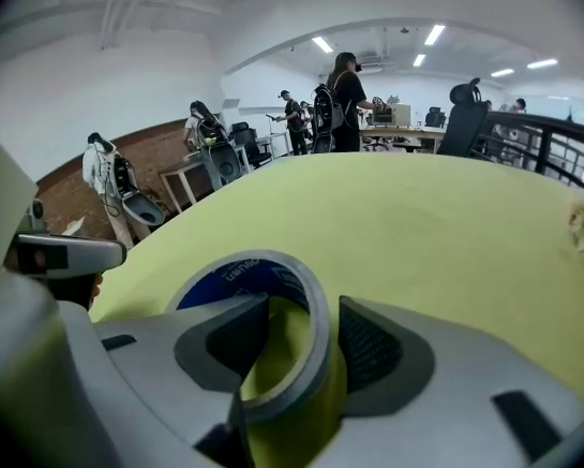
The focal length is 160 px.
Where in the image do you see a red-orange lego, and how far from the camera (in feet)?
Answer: Not in the image
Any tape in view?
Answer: Yes
